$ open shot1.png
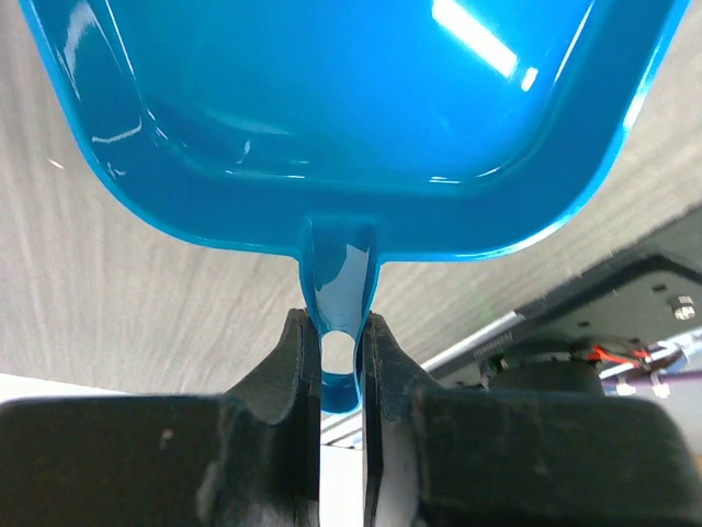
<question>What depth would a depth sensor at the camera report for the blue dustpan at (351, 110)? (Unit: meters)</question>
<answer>The camera is 0.108 m from the blue dustpan at (351, 110).</answer>
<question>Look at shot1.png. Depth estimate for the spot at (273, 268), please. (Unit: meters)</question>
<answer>It's about 0.203 m away.</answer>
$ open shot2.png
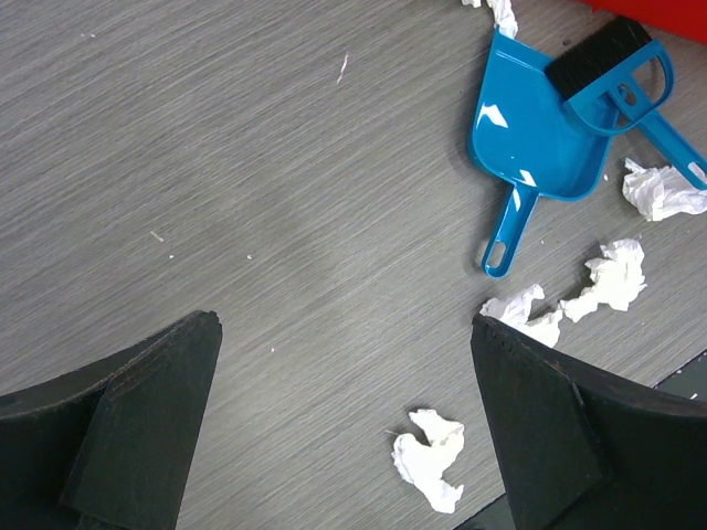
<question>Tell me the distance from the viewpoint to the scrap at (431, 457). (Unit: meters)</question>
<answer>Approximately 0.339 m.</answer>
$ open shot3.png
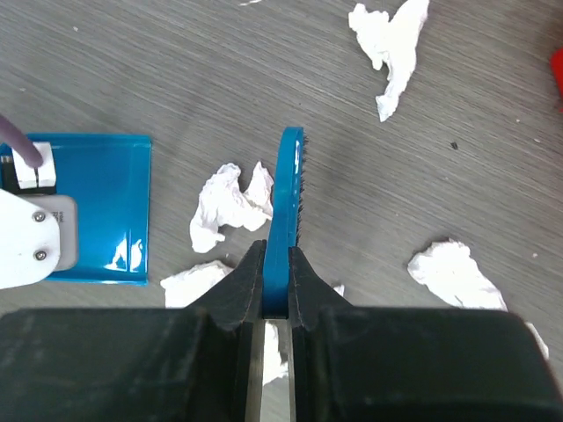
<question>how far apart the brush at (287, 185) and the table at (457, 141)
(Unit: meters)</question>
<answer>Estimated: 0.182 m.</answer>
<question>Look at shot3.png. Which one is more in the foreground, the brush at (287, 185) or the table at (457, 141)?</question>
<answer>The brush is nearer the lens.</answer>
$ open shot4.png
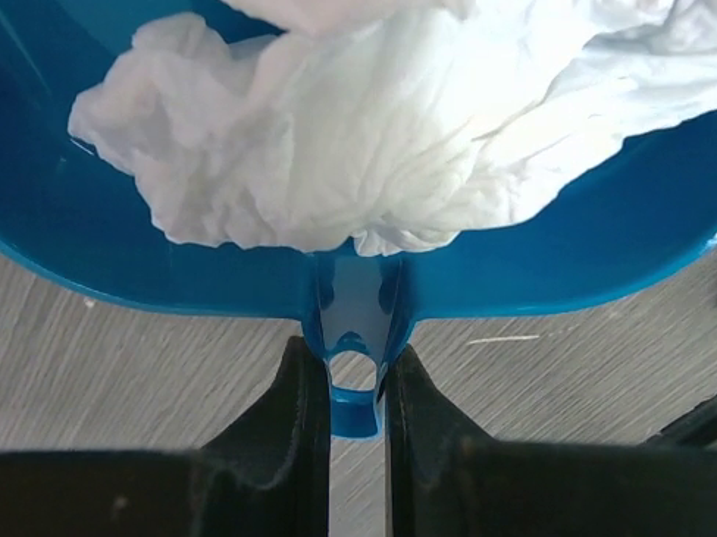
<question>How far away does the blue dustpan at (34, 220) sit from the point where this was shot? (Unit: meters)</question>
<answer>The depth is 0.096 m.</answer>
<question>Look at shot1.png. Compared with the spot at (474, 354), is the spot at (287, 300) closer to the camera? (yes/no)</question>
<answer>Yes</answer>
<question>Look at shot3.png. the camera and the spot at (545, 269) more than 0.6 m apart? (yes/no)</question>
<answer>No</answer>
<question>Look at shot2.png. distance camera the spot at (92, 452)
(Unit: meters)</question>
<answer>I'd say 0.075 m.</answer>
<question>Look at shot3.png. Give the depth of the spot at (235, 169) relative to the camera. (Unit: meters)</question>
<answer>Looks like 0.287 m.</answer>
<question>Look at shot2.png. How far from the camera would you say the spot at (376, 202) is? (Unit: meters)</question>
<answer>Looks like 0.338 m.</answer>
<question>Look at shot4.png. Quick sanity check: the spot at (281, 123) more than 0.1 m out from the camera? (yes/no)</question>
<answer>No</answer>
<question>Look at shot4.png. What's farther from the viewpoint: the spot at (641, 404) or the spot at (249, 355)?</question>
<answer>The spot at (641, 404) is the more distant one.</answer>
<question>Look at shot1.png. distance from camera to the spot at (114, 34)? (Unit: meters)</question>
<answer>It's 0.094 m away.</answer>
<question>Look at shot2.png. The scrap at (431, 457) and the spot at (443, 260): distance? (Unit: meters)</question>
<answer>I'd say 0.156 m.</answer>
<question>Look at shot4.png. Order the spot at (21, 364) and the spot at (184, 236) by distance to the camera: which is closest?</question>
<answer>I'd say the spot at (184, 236).</answer>
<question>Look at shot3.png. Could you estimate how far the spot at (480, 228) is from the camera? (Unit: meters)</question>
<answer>Somewhere near 0.275 m.</answer>
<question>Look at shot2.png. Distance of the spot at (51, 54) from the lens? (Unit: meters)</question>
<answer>The depth is 0.293 m.</answer>
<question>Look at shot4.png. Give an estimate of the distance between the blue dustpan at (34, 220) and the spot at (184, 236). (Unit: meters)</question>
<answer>approx 0.027 m</answer>
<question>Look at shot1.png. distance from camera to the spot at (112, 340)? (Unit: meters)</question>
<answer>Close to 0.274 m.</answer>
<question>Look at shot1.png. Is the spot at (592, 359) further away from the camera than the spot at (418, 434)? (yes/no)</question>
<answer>Yes</answer>
